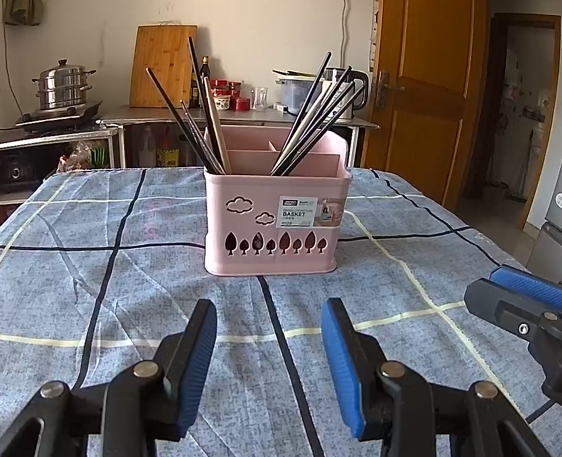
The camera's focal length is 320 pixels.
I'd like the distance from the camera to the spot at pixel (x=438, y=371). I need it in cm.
about 23.0 cm
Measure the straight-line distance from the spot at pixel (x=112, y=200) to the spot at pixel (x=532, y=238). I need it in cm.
about 309.0 cm
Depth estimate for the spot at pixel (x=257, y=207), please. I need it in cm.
about 31.1 cm
